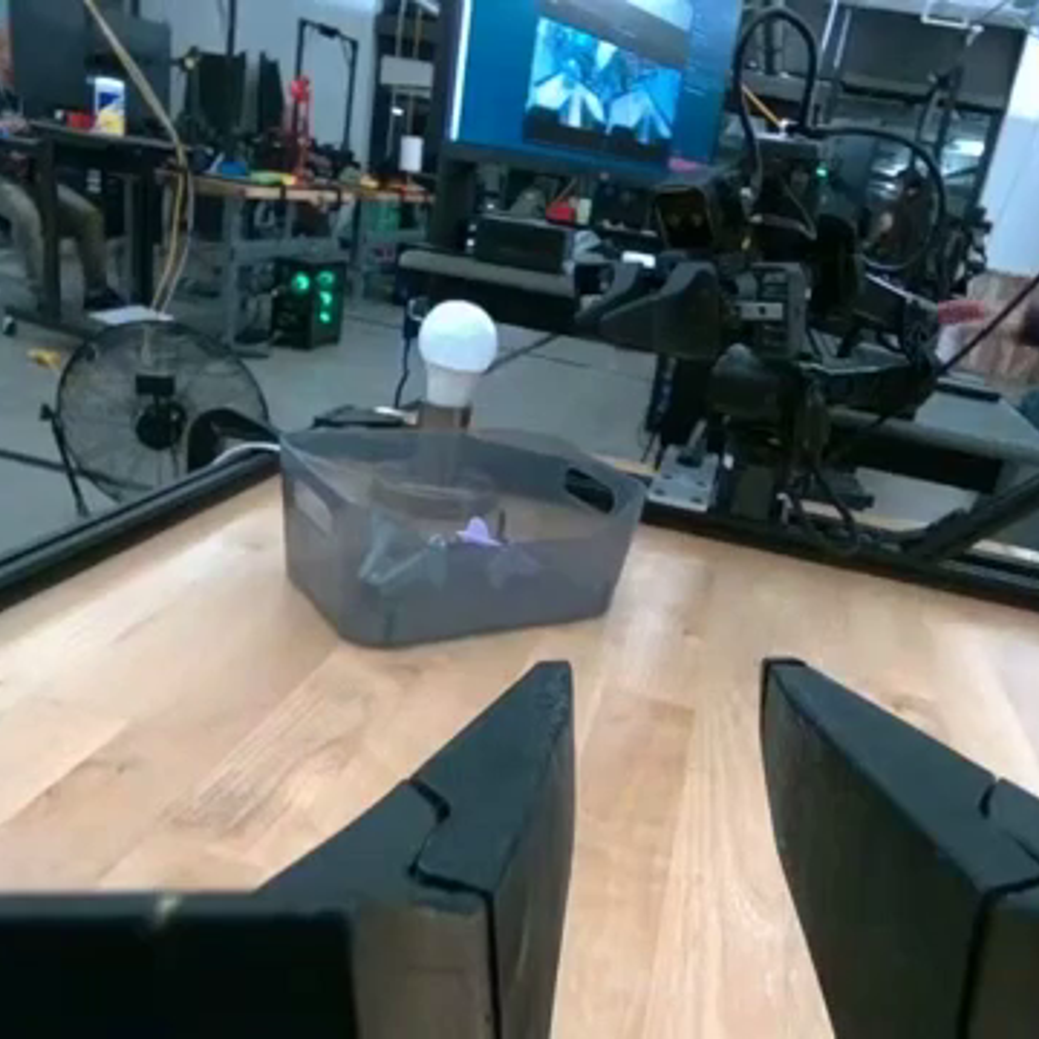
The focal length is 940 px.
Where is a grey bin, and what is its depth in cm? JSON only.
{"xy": [391, 538], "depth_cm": 46.6}
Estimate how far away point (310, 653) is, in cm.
47.4
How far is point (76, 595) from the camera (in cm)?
48.6
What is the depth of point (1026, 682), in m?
0.59
